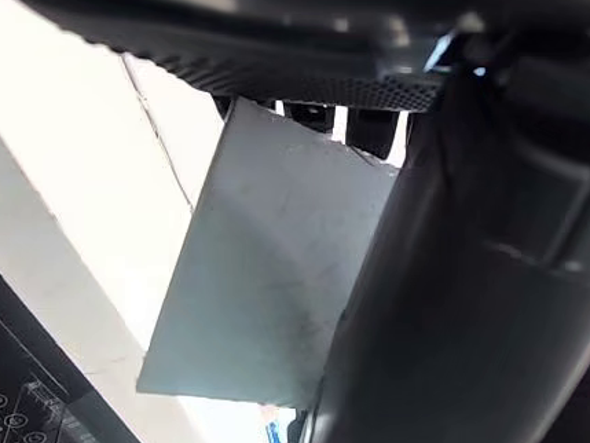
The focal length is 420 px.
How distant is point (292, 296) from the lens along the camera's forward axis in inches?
3.61

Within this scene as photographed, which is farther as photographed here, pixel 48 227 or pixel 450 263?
pixel 48 227

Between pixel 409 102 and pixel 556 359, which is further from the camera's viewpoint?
pixel 409 102

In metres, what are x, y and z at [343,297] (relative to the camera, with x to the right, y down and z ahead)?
(0.011, 0.017, 0.093)

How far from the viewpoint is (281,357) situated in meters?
0.09

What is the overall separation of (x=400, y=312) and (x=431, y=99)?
0.04m

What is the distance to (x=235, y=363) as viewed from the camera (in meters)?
0.10

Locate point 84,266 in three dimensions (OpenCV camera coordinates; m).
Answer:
(-0.122, 0.026, 0.272)

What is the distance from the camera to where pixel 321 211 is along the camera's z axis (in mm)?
91

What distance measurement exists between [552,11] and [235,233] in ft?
0.22

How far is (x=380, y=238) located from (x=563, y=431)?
88 millimetres

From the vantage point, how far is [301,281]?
0.09 metres

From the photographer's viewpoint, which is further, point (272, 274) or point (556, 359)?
point (272, 274)

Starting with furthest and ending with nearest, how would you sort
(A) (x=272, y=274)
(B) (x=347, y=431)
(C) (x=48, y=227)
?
1. (C) (x=48, y=227)
2. (A) (x=272, y=274)
3. (B) (x=347, y=431)

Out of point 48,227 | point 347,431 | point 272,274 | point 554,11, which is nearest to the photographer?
point 554,11

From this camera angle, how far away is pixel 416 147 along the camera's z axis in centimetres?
5.9

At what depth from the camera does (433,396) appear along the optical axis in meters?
0.06

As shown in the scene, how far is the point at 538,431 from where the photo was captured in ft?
0.19

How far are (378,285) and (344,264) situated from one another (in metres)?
0.03

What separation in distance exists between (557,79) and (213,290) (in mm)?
73

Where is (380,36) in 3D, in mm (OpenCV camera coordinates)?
(11, -23, 50)

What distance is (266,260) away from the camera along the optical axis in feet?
0.30

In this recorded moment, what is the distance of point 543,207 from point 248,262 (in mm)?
61
